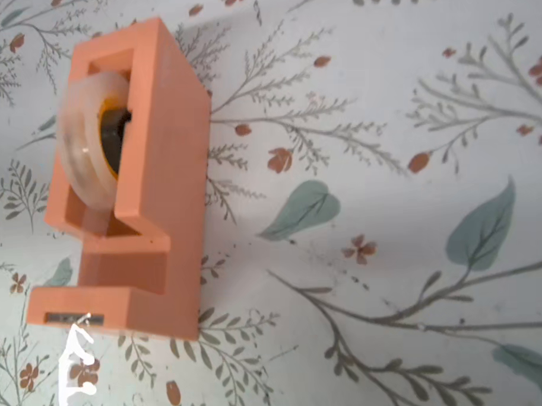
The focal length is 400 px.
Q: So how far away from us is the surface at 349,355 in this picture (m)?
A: 0.153 m.
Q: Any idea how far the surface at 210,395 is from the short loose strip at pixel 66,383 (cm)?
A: 7.6 cm.
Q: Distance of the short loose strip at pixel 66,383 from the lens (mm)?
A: 172 mm.
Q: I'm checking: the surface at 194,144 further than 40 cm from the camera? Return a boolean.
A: False
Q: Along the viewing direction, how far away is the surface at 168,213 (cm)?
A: 14.8 cm.
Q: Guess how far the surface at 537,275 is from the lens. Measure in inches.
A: 6.0 in.
